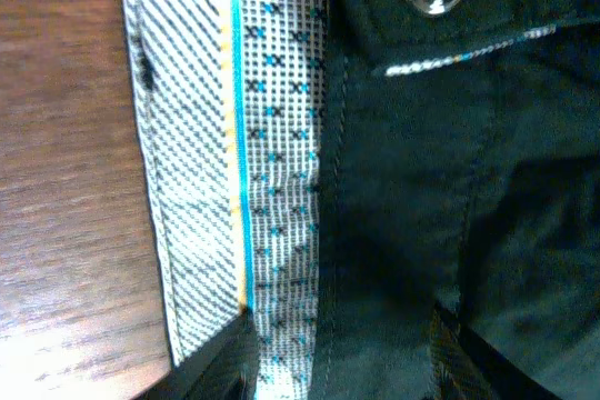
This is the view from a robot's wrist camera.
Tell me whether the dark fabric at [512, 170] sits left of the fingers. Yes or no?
no
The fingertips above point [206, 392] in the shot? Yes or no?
yes
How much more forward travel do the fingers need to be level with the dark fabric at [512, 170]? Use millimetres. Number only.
35
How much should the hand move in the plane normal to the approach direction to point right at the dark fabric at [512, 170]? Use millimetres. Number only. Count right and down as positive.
53, -31
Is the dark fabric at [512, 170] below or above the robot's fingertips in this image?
above
